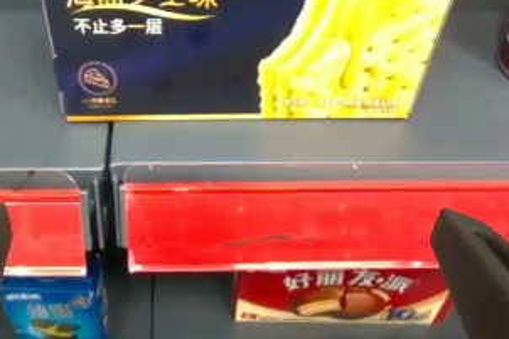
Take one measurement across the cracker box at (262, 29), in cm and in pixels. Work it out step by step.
Actual span ≈ 15.8 cm
Edge pixels: (48, 29), (440, 29)
Span in pixels = 440 - 48 = 392 px
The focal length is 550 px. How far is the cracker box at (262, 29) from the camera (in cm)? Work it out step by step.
Distance from the camera = focal length × actual span / span in pixels = 550 × 15.8 / 392 = 22.2 cm
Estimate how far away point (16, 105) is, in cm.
26.3
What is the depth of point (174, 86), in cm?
24.1
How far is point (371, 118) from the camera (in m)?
0.254
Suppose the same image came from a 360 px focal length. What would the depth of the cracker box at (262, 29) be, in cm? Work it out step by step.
Distance from the camera = focal length × actual span / span in pixels = 360 × 15.8 / 392 = 14.5 cm
